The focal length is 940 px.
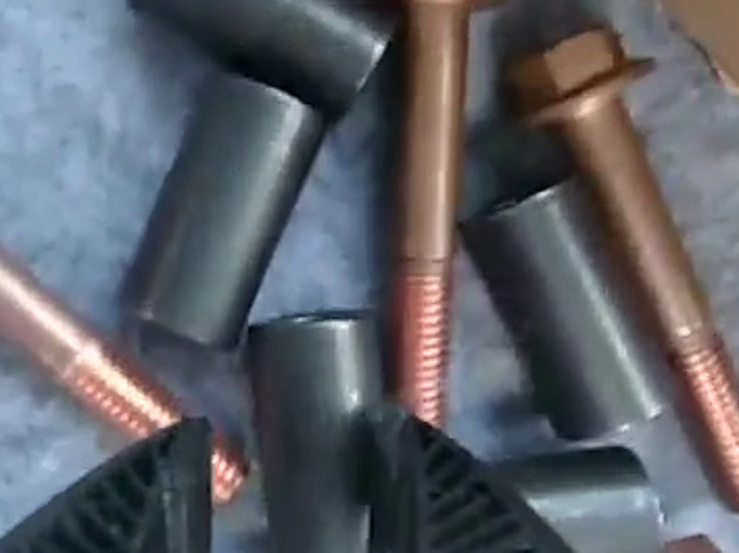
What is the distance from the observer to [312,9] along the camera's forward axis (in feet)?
0.404

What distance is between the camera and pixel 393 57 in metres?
0.135

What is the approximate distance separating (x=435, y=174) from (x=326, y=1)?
2.7cm

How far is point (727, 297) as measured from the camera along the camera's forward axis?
140mm

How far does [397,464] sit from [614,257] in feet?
0.144

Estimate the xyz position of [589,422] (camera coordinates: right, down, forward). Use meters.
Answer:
(0.029, 0.019, 0.127)

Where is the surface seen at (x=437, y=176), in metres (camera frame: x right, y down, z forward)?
(0.009, -0.014, 0.127)

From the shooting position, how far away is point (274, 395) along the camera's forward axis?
0.123m

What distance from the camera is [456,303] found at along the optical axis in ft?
0.454

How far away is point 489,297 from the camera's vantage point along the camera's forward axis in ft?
0.453

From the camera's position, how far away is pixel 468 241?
131mm

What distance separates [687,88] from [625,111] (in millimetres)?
15

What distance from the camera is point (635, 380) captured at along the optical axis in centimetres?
12.4

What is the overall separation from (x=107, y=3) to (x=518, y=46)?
6.0 centimetres

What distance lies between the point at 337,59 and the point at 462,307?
0.041m

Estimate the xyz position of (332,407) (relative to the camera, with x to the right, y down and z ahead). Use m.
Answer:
(-0.005, 0.017, 0.121)

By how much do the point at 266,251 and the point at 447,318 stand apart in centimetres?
2.7

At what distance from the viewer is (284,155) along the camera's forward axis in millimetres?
122
